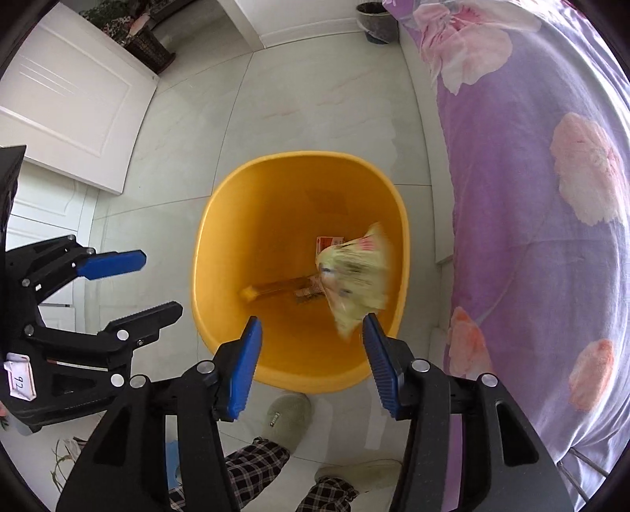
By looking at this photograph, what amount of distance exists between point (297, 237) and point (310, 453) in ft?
1.983

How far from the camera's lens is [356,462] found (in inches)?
19.52

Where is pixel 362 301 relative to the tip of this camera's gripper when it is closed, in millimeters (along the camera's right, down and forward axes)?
(38, -2, 70)

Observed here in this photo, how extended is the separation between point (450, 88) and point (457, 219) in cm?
13.4

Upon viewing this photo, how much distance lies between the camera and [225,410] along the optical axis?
0.062 m

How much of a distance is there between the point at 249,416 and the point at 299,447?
0.176 metres

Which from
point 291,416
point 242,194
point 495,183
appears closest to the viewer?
point 495,183

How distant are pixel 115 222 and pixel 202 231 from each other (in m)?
1.116

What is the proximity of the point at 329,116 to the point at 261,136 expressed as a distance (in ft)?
0.750

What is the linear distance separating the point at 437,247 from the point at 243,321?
44.3 centimetres

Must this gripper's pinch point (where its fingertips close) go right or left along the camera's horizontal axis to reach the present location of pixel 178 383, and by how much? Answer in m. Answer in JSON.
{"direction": "left", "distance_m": 0.046}

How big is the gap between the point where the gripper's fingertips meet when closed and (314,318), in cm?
28.7

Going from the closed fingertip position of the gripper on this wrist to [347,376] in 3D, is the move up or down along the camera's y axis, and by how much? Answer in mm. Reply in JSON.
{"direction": "down", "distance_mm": 62}

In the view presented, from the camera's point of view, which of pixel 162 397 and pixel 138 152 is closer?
pixel 162 397

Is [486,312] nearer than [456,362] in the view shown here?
Yes

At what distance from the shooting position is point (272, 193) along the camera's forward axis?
297 mm

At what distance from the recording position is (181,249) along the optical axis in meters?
0.728

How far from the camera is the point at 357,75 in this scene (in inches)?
25.44

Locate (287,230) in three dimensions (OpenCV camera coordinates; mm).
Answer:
(-47, -50, 406)

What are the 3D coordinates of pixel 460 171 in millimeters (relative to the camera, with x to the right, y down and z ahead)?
(123, -75, 169)

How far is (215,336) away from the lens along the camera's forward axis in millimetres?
228

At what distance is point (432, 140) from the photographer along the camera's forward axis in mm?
495

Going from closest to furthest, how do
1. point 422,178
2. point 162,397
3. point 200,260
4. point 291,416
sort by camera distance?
1. point 162,397
2. point 200,260
3. point 291,416
4. point 422,178

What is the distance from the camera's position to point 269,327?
1.078ft

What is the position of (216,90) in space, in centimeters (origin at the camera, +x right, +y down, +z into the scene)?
(-43.9, -75.0, 81.8)

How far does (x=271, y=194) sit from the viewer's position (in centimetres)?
29.8

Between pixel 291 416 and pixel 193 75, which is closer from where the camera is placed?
pixel 291 416
